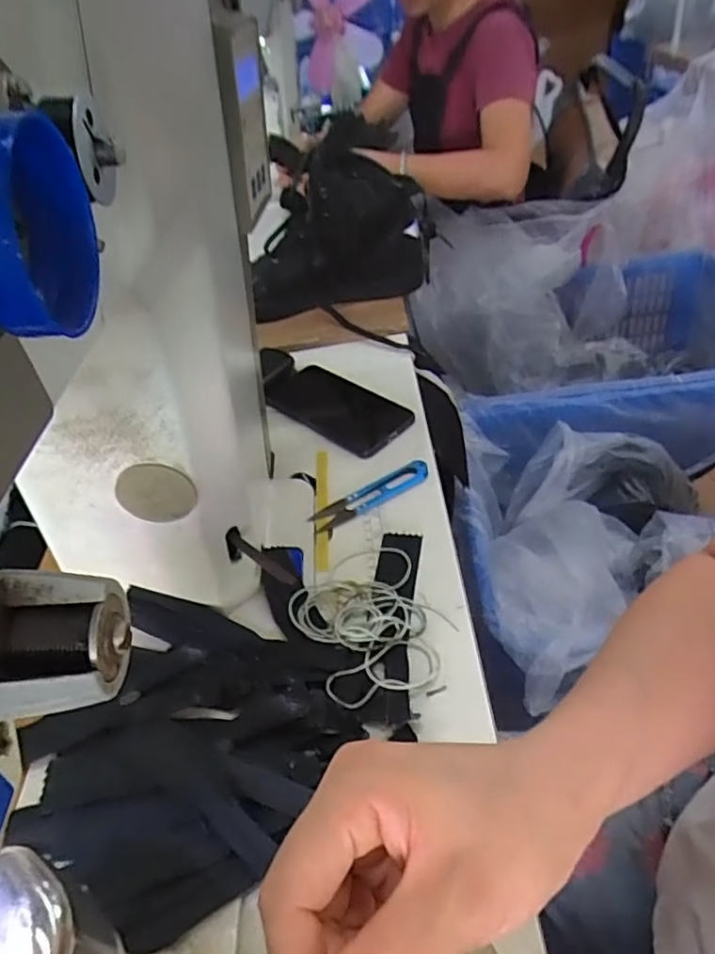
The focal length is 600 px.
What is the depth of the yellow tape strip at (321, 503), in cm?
54.9
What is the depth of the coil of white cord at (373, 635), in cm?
44.4
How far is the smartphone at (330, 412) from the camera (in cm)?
66.0
